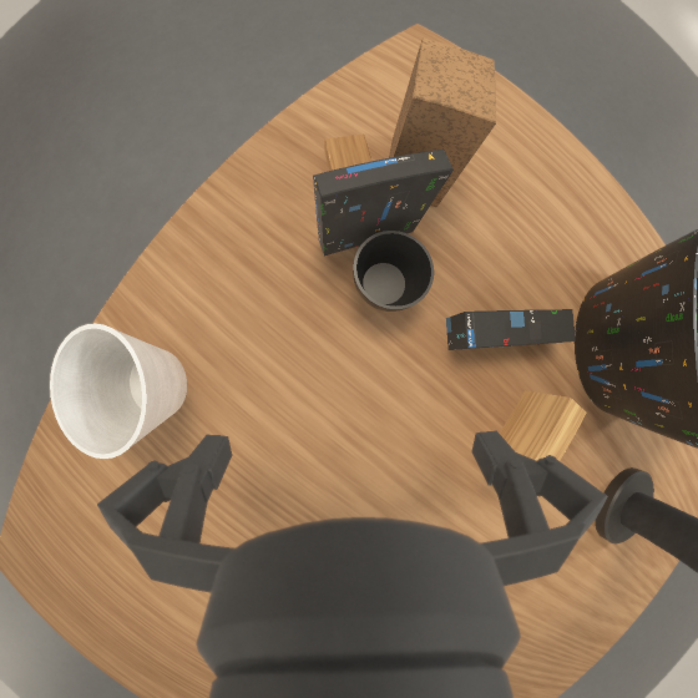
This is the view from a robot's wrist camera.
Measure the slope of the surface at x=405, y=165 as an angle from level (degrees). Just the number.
0
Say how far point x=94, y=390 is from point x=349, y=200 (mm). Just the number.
228
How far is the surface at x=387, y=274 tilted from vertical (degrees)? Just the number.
90
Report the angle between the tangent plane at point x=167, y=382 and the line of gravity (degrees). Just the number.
8
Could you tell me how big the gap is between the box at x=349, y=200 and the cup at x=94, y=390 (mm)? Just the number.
135
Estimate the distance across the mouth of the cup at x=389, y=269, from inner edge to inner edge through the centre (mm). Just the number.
51
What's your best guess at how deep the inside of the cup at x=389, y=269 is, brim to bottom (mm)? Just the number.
45
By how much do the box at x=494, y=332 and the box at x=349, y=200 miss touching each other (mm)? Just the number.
78
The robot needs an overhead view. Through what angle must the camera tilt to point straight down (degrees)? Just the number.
4
